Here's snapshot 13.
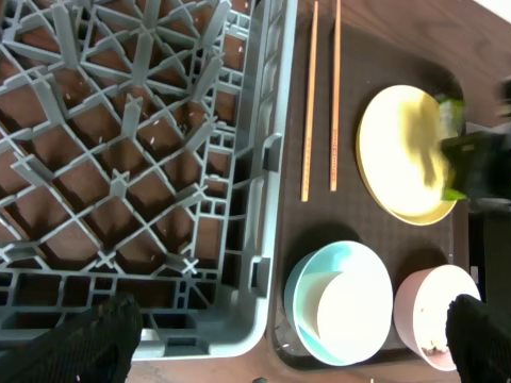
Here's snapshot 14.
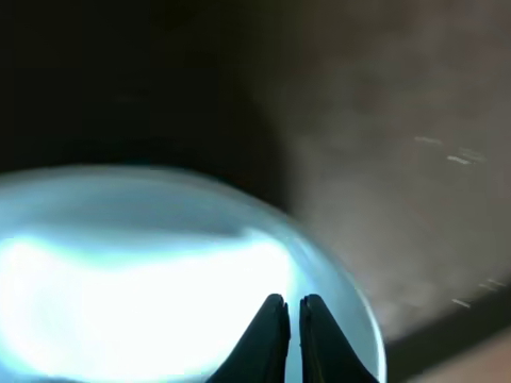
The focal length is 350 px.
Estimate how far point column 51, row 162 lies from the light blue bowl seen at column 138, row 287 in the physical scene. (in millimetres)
About 45 mm.

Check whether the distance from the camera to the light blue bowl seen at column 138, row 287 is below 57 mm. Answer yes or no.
No.

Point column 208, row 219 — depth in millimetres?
About 109 mm.

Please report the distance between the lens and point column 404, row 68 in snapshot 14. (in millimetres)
About 106 mm.

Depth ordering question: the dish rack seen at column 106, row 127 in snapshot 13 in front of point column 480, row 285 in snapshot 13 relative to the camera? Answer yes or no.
Yes.

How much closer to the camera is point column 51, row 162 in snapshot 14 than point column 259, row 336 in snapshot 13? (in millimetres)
148 mm.

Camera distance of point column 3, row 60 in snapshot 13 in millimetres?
About 297 mm.

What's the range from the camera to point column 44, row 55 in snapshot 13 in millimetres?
About 302 mm.

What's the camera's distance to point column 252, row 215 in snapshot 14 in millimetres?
About 112 mm.

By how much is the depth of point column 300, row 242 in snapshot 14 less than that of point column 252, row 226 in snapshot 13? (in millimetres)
162 mm.

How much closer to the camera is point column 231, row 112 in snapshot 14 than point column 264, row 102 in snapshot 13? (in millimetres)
201 mm.

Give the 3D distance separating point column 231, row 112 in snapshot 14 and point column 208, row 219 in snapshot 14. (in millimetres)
About 33 mm.

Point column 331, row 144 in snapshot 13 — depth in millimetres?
About 407 mm.

